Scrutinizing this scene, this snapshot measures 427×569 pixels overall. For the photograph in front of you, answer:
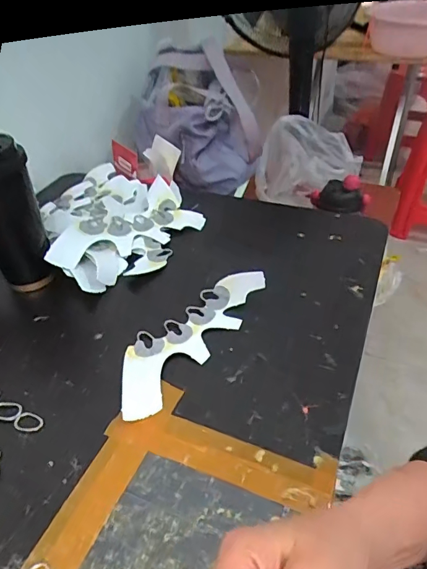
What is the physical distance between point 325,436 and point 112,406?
0.208 meters

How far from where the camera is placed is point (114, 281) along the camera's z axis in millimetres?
596

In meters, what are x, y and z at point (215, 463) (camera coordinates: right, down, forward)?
(0.001, 0.160, 0.393)

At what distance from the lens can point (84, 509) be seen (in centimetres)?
36.9

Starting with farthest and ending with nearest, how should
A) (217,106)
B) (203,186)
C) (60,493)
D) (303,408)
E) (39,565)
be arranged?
1. (203,186)
2. (217,106)
3. (303,408)
4. (60,493)
5. (39,565)

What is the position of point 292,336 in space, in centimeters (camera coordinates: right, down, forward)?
(9.0, 6.0, 50.5)

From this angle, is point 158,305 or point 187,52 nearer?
point 158,305

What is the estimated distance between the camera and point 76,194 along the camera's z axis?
777mm

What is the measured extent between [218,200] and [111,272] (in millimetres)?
231

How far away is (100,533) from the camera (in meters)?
0.354

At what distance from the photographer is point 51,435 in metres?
0.425

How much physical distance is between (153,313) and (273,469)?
0.238 m

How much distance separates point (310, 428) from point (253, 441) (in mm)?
55

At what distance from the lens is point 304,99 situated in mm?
1487

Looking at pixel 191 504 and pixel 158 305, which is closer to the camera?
pixel 191 504

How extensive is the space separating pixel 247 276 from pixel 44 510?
320mm

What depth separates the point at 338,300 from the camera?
0.541 metres

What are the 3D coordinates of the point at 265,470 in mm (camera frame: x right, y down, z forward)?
(45, 162, 385)

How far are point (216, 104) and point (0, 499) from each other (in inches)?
28.84

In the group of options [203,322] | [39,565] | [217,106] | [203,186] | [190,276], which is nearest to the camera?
[39,565]

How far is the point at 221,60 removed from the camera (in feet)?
3.097

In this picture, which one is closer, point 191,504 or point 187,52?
point 191,504

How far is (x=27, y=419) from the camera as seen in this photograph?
439 mm
